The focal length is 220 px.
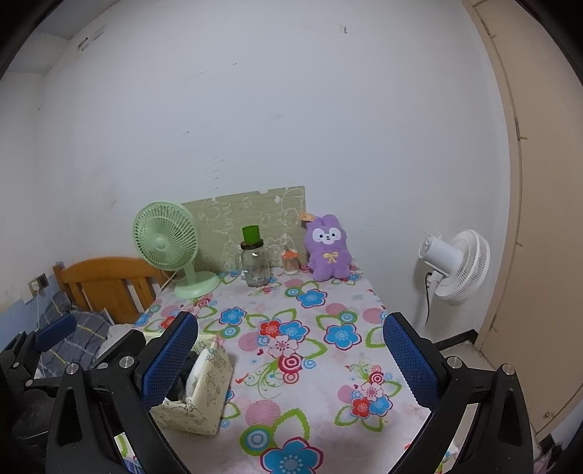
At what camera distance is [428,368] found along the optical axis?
6.3 centimetres

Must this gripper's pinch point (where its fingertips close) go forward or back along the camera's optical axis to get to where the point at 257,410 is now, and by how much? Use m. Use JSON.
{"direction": "forward", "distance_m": 0.170}

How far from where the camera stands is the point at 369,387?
0.315m

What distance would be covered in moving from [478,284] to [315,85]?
0.860 meters

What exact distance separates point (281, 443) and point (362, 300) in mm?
415

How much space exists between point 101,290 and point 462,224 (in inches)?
70.18

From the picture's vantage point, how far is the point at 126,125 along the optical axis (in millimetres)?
628

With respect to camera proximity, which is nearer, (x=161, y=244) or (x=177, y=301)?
(x=161, y=244)

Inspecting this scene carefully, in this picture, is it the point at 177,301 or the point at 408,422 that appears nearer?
the point at 408,422

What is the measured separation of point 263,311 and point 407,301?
698 millimetres

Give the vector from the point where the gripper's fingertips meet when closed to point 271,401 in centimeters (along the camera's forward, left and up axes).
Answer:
(18.7, 3.2, -21.9)

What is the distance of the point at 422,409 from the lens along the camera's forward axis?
24.2 centimetres

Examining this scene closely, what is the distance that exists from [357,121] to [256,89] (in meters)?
0.368

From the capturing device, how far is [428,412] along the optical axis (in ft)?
0.761

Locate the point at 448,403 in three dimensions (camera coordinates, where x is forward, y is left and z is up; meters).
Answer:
(0.043, -0.049, -0.047)

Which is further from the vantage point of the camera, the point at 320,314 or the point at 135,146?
the point at 135,146

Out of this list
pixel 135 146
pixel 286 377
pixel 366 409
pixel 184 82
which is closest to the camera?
pixel 366 409

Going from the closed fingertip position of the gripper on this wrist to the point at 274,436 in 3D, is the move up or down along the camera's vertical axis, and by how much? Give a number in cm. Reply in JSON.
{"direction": "down", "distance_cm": 24.1}

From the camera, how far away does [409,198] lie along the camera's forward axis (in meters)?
0.756

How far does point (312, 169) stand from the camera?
727 millimetres

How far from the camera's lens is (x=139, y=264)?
0.796 m

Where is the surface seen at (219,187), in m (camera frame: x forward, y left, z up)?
(0.744, 0.246, 0.218)

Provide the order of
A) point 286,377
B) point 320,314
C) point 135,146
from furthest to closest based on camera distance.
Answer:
point 135,146, point 320,314, point 286,377

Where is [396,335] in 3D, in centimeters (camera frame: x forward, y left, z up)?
(9.2, -5.1, -4.0)

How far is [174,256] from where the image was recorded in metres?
0.591

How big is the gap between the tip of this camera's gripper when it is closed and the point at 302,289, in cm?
54.1

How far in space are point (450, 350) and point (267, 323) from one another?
127.8cm
